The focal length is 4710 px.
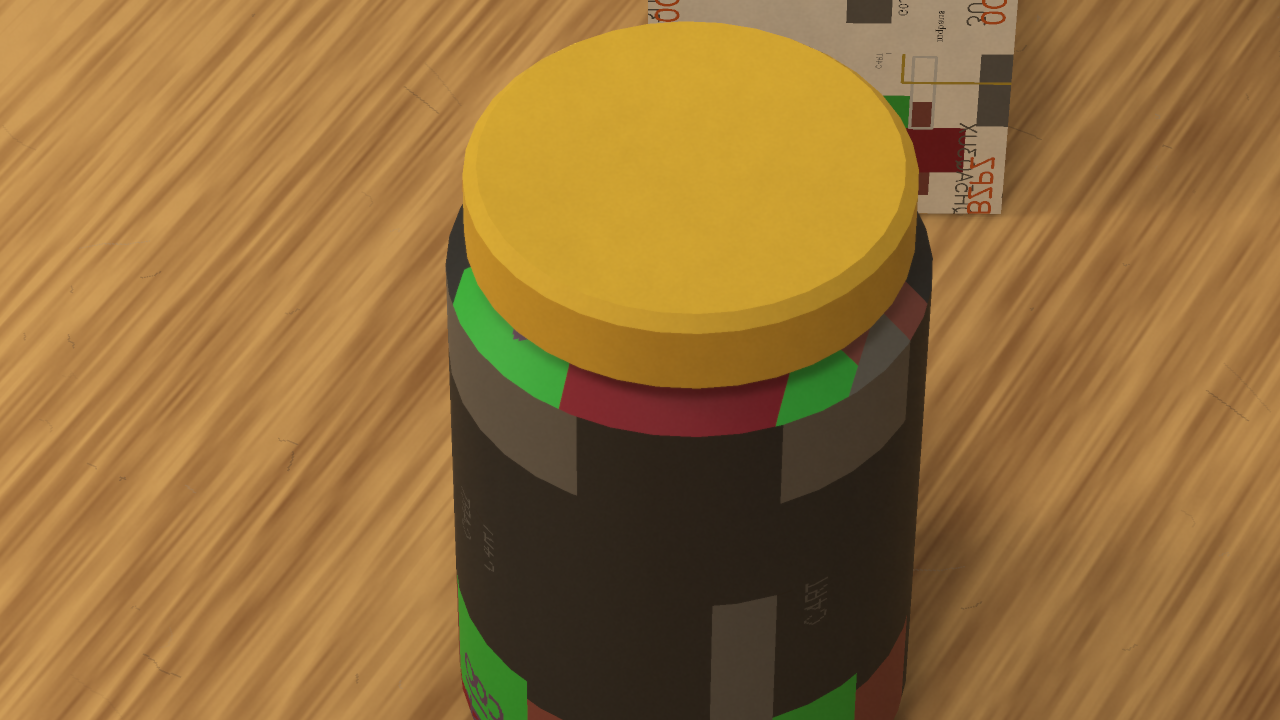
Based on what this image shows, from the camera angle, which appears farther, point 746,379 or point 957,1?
point 957,1

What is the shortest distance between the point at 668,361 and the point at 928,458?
14.3cm

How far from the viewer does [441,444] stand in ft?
2.652

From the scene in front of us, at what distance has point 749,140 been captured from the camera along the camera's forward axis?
693mm

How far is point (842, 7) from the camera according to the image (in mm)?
814

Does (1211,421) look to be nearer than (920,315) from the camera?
No

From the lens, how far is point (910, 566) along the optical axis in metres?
0.739

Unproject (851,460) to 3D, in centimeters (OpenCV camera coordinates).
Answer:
(3.1, 1.5, 69.4)

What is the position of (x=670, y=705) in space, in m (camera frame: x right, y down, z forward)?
(0.005, 0.053, 0.720)

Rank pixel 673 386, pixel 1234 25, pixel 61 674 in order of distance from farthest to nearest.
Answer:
pixel 1234 25 → pixel 61 674 → pixel 673 386

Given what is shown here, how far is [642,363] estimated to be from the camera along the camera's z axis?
2.206 ft

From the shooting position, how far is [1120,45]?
882mm

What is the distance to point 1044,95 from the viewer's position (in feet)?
2.861

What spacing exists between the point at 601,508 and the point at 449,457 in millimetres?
117

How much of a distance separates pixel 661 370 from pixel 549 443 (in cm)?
2.5

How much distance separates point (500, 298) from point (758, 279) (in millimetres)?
39

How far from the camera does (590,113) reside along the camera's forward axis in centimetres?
69.7
